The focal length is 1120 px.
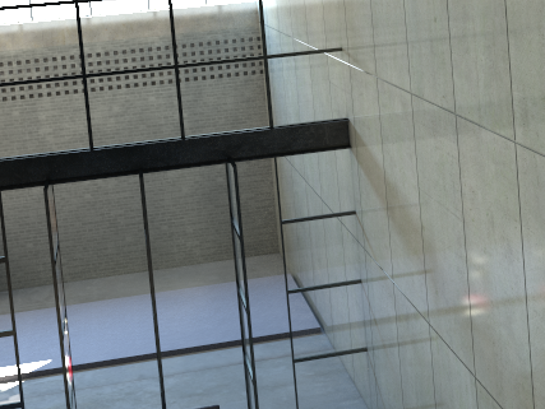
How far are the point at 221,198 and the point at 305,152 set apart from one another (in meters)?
8.31

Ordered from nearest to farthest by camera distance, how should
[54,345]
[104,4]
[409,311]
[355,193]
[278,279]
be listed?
1. [409,311]
2. [104,4]
3. [355,193]
4. [54,345]
5. [278,279]

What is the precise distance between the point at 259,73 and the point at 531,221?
20.7ft

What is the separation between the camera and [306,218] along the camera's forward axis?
14.1m

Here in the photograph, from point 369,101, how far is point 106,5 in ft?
10.9

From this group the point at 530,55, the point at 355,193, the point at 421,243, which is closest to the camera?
the point at 530,55

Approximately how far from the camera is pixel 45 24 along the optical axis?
13.1 meters

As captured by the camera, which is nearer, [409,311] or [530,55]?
[530,55]

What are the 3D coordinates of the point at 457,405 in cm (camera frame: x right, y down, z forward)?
(169, 181, 1054)

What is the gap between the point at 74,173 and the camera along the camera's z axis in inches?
533

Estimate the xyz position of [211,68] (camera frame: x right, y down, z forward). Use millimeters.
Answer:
(-742, -1640, 13497)

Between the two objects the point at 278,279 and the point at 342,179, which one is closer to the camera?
the point at 342,179

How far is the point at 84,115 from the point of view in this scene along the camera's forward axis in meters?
13.4

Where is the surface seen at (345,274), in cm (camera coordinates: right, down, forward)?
(92, 86, 1432)

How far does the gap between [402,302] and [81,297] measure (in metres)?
9.96

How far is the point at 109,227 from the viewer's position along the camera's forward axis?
21796mm

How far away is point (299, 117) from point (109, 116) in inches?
90.2

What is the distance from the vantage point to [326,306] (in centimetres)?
1437

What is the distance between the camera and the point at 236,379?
16457mm

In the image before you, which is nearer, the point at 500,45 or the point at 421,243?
the point at 500,45

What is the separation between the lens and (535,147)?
7553mm

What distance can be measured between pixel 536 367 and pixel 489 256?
106cm

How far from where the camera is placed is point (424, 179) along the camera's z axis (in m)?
10.6
